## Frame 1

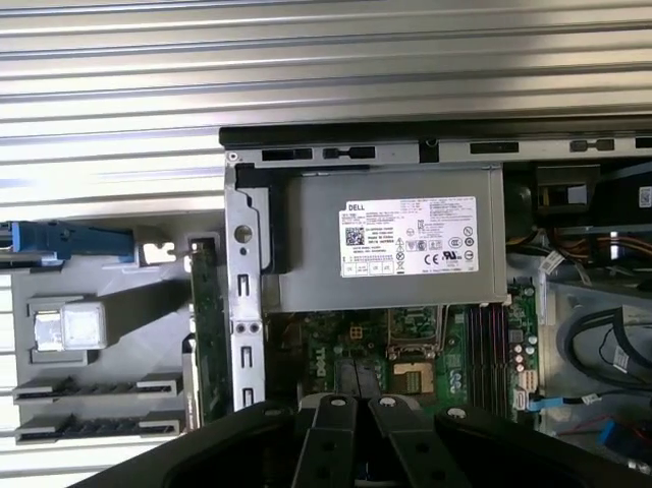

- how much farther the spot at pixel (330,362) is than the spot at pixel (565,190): 13.6 cm
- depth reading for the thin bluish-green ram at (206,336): 31.9 cm
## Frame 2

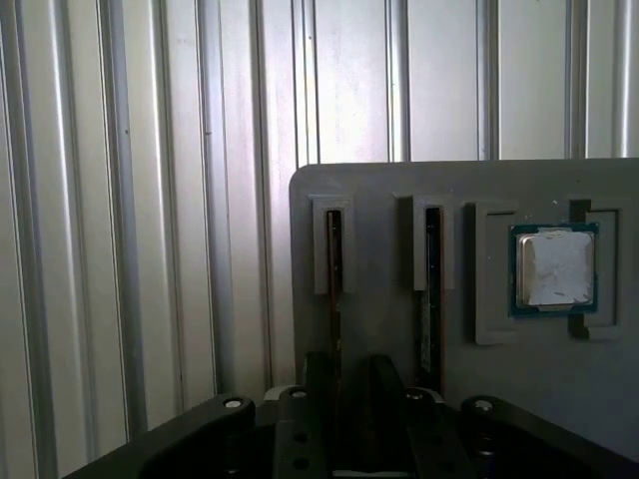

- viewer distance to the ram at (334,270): 14.3 cm
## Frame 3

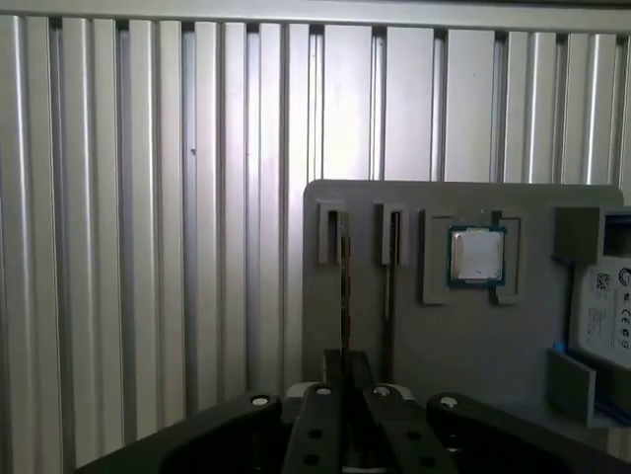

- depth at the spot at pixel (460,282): 23.7 cm
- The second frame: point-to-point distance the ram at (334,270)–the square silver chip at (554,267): 8.8 cm
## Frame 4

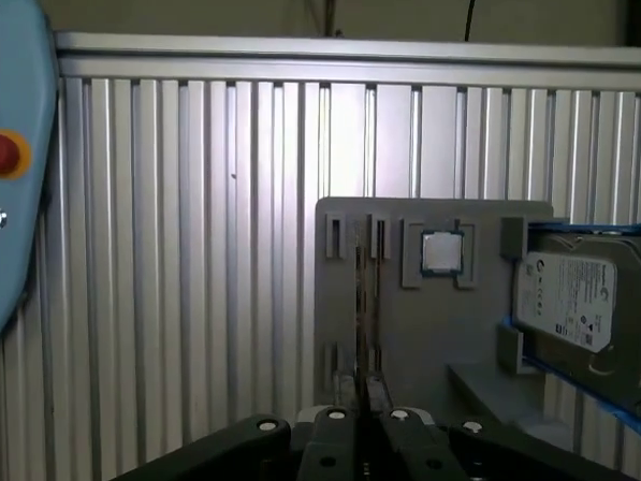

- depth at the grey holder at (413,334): 36.2 cm
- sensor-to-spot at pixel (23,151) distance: 32.8 cm
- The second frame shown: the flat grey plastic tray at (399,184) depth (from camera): 16.0 cm
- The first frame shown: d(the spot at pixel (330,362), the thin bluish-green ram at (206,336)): 11.6 cm
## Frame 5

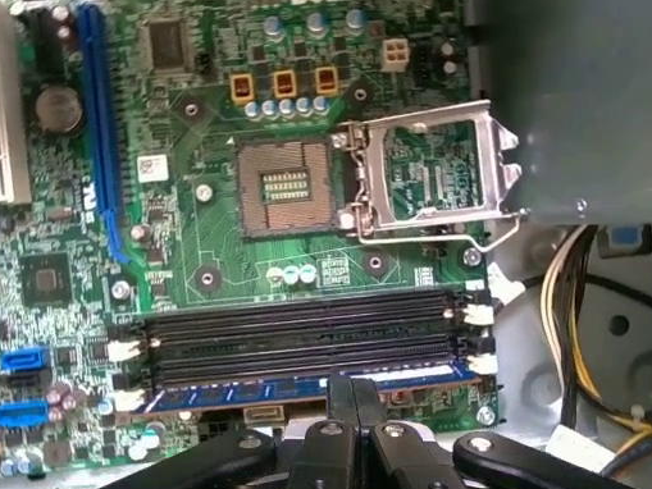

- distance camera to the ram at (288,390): 20.8 cm
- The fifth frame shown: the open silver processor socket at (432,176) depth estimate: 22.7 cm
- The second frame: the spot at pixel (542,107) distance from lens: 16.9 cm
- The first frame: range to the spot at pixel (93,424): 37.2 cm
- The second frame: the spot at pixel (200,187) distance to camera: 16.7 cm
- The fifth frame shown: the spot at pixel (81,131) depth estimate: 22.0 cm
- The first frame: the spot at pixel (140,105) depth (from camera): 37.9 cm
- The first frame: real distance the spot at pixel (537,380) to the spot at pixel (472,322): 8.6 cm
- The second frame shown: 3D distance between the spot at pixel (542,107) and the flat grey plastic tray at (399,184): 7.4 cm
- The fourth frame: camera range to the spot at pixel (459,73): 36.2 cm
